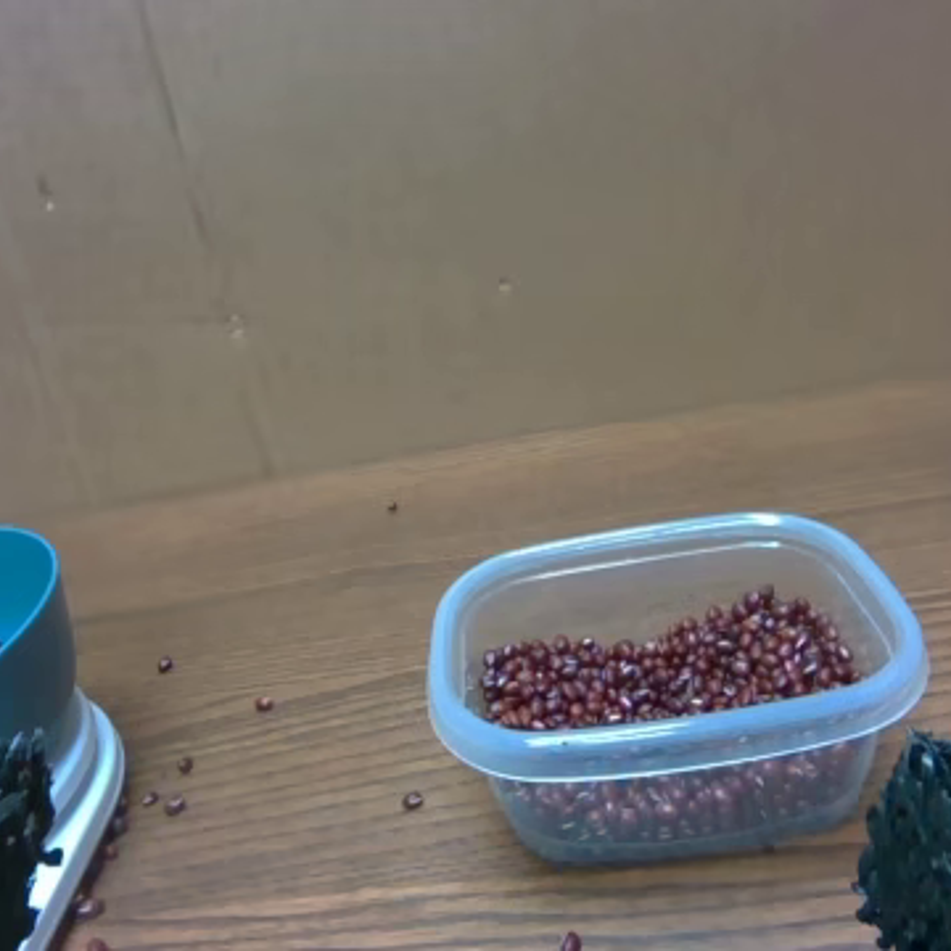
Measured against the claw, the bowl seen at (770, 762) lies right.
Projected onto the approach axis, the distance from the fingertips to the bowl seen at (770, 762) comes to 12.7 centimeters.
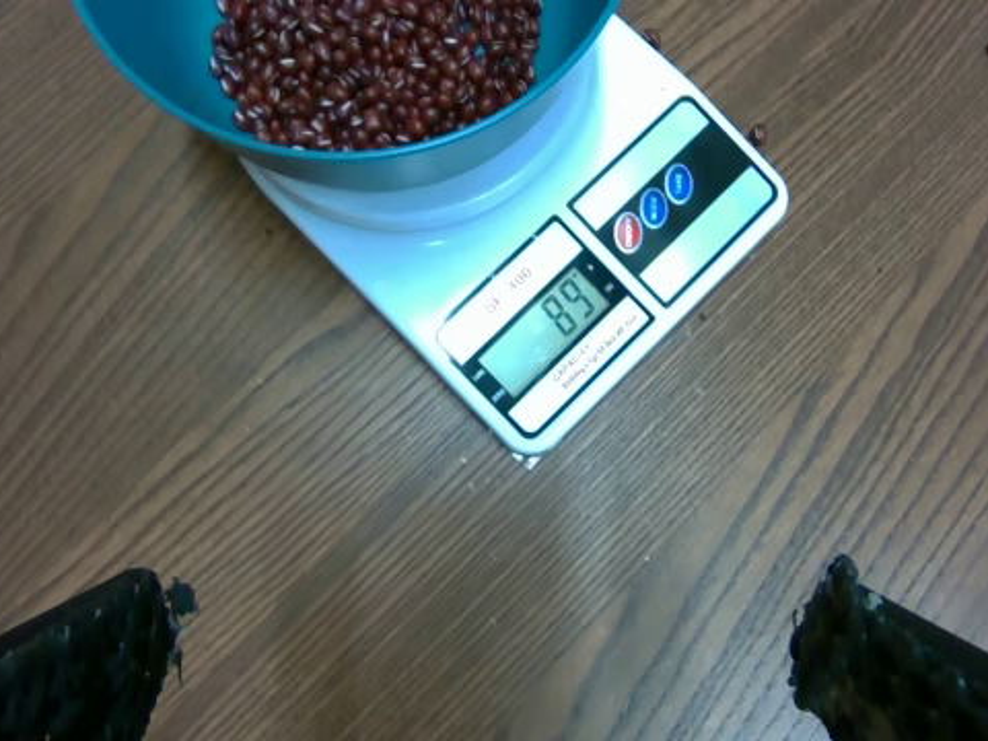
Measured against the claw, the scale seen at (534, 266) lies right.
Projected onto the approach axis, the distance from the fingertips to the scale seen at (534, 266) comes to 17.6 centimeters.
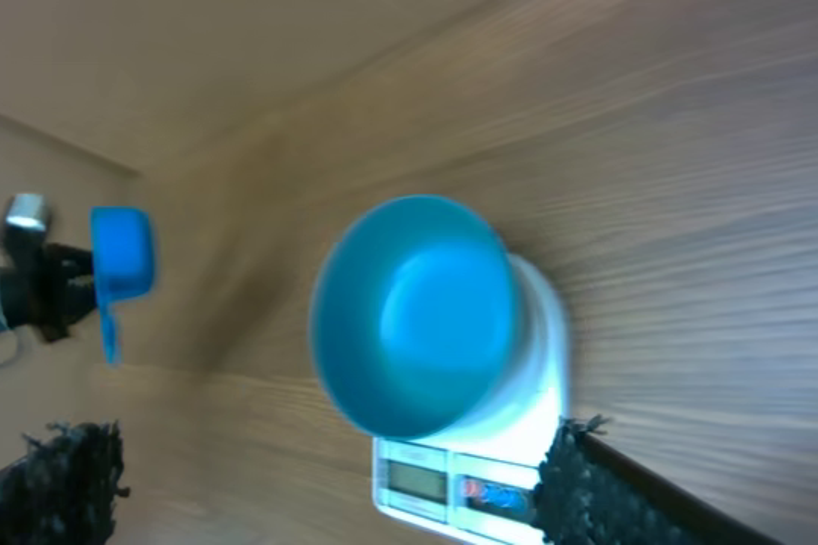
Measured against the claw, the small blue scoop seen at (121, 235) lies left.
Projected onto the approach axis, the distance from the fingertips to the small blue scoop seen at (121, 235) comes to 31.3 centimeters.
